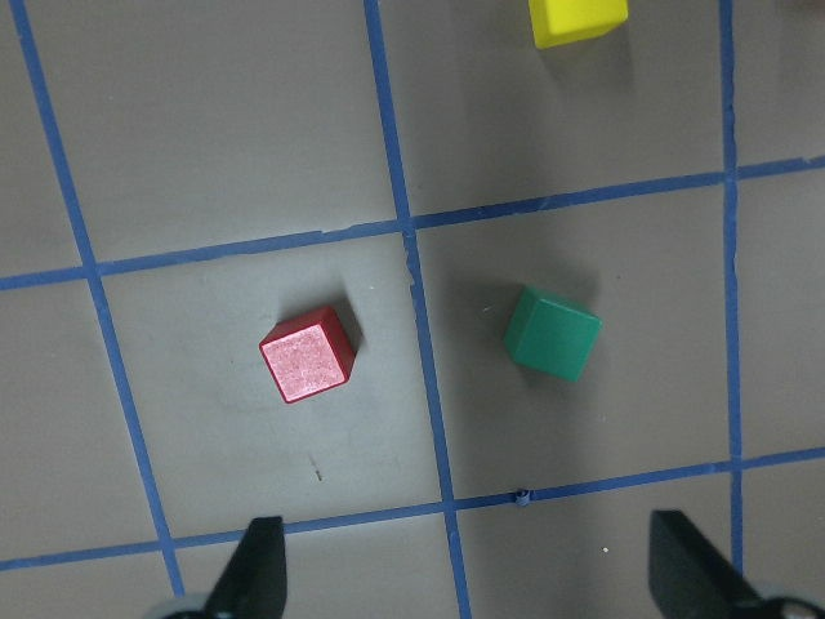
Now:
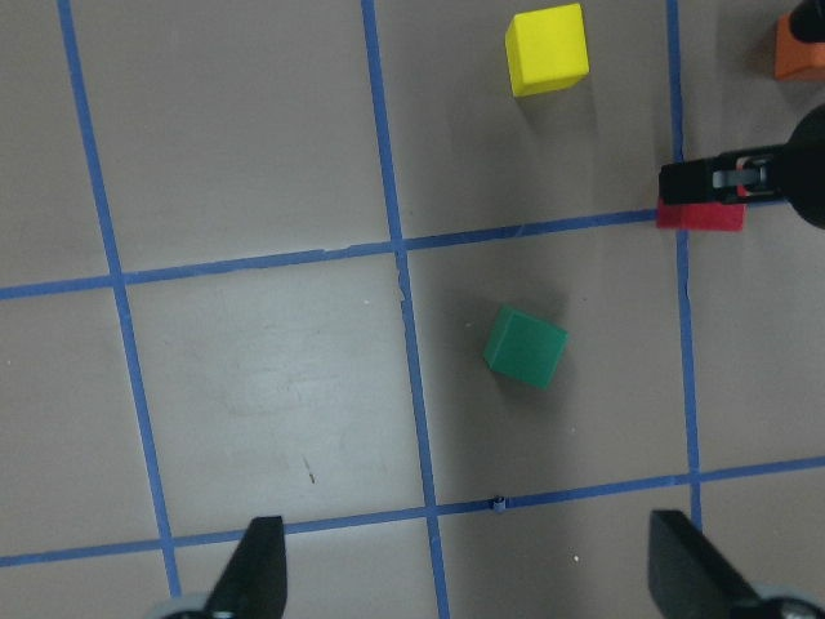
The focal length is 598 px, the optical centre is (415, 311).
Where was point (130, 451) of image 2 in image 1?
[122, 453]
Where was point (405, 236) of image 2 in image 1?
[413, 213]
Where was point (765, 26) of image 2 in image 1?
out of view
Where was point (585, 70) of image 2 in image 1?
[623, 16]
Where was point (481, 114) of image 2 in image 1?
[499, 66]
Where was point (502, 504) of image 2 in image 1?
[525, 498]
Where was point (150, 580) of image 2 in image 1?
[153, 583]
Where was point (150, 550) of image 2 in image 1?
[149, 551]
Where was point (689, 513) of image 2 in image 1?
[724, 503]
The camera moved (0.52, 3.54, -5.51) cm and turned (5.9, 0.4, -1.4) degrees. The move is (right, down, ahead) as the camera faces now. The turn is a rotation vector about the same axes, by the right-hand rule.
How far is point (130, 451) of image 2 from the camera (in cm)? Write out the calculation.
Same point in image 1: (122, 453)
Lens distortion: small
Corrected for the turn = (122, 453) rotated by (-5.9, -0.4, 1.4) degrees = (104, 513)
Disparity in y = 513 − 451 = 62 px
Pixels from centre = 513 − 311 = 202 px
Depth = (focal length × move down − pixels from centre × move ahead) ÷ disparity = (598 × 3.54 − 202 × (-5.51)) ÷ 62 = (2116.92 − (-1113.02)) ÷ 62 = 3229.94 ÷ 62 = 52.1 cm
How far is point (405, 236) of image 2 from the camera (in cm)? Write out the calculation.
Same point in image 1: (413, 213)
Lens distortion: small
Corrected for the turn = (413, 213) rotated by (-5.9, -0.4, 1.4) degrees = (410, 275)
Disparity in y = 275 − 236 = 39 px
Pixels from centre = 275 − 311 = -36 px
Depth = (focal length × move down − pixels from centre × move ahead) ÷ disparity = (598 × 3.54 − (-36) × (-5.51)) ÷ 39 = (2116.92 − 198.36) ÷ 39 = 1918.56 ÷ 39 = 49.2 cm
